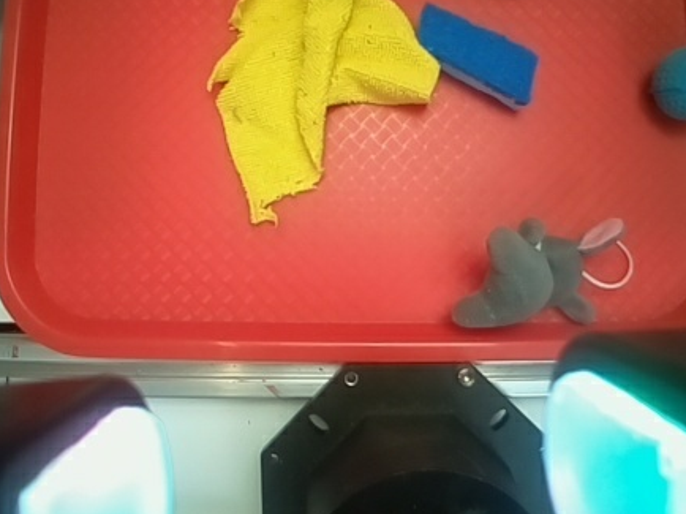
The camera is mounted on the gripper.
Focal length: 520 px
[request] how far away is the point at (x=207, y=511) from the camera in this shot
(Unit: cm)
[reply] 30.0cm
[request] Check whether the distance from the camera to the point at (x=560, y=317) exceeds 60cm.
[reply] No
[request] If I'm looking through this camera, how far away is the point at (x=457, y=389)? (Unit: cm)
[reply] 27.9cm
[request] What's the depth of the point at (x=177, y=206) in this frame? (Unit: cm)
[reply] 29.2cm
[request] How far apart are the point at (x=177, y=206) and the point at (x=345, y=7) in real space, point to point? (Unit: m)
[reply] 0.140m
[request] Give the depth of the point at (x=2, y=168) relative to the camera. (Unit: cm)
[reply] 28.7cm
